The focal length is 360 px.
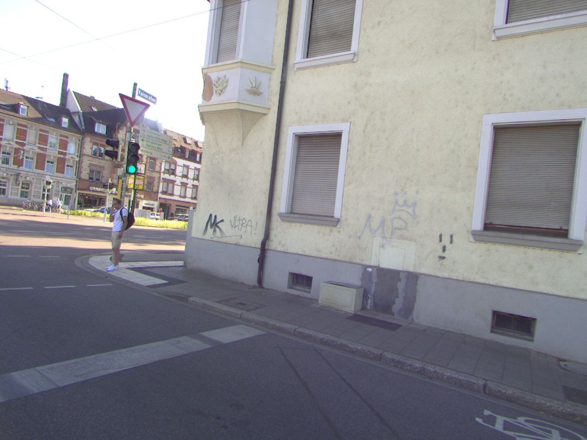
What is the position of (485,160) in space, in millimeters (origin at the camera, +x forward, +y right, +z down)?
(6003, 3239, -963)

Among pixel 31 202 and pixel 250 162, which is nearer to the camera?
pixel 250 162

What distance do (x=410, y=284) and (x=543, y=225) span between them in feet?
7.52

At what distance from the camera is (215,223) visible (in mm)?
9327

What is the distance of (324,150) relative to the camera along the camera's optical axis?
7915 mm

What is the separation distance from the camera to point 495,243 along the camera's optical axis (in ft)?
19.0

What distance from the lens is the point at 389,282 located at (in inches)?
262

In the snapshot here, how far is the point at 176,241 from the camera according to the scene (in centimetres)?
2182

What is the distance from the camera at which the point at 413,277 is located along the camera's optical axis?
6.43 m

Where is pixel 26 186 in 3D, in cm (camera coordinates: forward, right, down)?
(5033, -3599, -439)

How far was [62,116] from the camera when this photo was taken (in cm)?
5598

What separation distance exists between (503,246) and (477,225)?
51 centimetres

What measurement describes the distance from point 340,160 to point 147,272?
5.39m

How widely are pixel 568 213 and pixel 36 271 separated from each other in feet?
33.0

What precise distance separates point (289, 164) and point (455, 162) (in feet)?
11.5

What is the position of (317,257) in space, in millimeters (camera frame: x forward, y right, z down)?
(7650, 515, 761)

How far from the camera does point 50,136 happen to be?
52.0m

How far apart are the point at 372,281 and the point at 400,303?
0.65 m

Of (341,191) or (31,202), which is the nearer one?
(341,191)

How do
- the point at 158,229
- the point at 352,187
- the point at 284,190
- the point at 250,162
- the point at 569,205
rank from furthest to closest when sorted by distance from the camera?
1. the point at 158,229
2. the point at 250,162
3. the point at 284,190
4. the point at 352,187
5. the point at 569,205

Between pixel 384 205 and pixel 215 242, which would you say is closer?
pixel 384 205

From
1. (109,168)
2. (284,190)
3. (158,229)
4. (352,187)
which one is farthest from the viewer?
(109,168)

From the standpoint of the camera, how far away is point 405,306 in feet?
21.2
